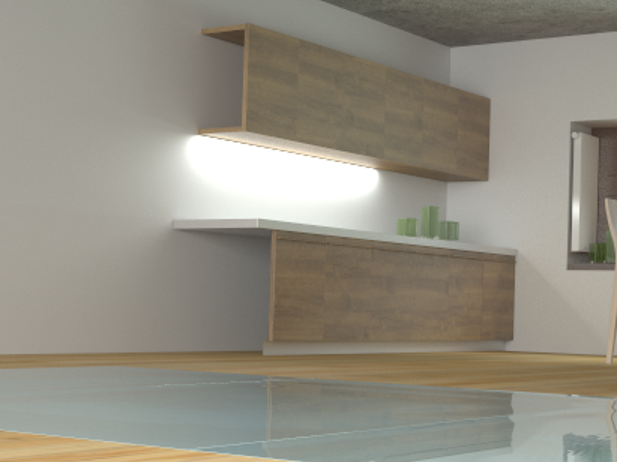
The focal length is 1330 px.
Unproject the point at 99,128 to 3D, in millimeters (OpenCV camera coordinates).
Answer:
(-1179, -580, 7634)

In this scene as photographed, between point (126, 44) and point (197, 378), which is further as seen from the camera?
point (126, 44)

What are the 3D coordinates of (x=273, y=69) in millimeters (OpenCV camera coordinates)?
(-211, -999, 8321)

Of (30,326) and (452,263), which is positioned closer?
(30,326)

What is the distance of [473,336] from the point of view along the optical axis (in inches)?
387

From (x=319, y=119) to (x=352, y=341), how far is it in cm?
146

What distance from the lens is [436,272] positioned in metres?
9.40

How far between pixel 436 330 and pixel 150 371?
13.4ft

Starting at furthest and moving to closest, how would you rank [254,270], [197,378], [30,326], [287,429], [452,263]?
[452,263] → [254,270] → [30,326] → [197,378] → [287,429]

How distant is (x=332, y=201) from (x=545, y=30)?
2.18 m

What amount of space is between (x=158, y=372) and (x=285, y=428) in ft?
8.17

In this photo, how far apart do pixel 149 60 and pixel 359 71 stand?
1717mm

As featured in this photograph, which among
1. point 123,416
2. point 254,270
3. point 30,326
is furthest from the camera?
point 254,270

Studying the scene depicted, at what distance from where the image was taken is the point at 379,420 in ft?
11.0

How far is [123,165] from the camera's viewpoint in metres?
7.79

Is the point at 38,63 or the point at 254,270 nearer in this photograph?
the point at 38,63

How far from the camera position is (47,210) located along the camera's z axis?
7.30 meters

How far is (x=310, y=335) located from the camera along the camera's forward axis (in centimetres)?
816

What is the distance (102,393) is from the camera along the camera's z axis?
13.6 feet

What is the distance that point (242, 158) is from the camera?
8665mm

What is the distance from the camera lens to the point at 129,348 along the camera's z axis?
25.6ft

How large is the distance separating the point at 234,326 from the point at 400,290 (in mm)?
1193

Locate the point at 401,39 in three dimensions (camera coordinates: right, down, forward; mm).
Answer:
(718, -1468, 10254)
